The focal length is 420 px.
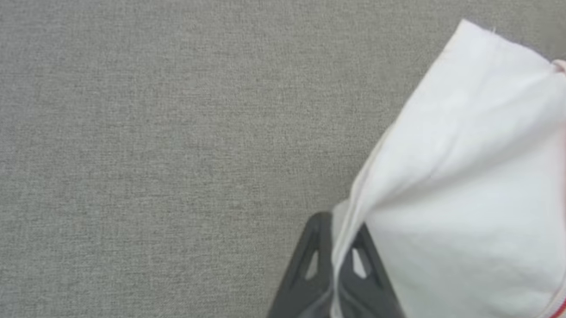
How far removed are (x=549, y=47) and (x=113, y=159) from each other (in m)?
0.31

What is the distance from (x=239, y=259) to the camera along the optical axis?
0.22 metres

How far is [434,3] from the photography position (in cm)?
31.6

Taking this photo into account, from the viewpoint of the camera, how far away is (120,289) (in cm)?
20.7

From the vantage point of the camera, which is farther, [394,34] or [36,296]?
[394,34]

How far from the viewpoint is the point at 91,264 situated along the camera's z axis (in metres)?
0.21

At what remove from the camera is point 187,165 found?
0.781 ft

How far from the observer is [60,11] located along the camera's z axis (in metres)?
0.29

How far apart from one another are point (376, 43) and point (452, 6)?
3.08 inches

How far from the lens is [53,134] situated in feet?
0.80

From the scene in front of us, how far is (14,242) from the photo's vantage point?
0.21 metres

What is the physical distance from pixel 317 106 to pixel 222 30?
0.08 meters

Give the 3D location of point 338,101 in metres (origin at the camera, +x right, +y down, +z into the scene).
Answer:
(0.035, -0.036, 0.265)

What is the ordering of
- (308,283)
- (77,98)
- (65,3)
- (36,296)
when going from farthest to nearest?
(65,3) → (77,98) → (36,296) → (308,283)

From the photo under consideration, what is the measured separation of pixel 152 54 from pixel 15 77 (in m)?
0.08

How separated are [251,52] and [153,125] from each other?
7.9 centimetres

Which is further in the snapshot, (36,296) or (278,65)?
(278,65)

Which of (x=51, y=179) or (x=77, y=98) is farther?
(x=77, y=98)

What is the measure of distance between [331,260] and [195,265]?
14.5 centimetres

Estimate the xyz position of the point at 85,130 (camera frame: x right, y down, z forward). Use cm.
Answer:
(-10.9, -1.5, 24.5)

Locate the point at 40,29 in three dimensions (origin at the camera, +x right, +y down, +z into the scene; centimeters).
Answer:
(-15.1, -8.0, 27.8)

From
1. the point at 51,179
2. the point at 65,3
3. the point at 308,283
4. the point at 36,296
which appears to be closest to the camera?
the point at 308,283

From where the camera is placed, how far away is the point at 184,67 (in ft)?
0.88
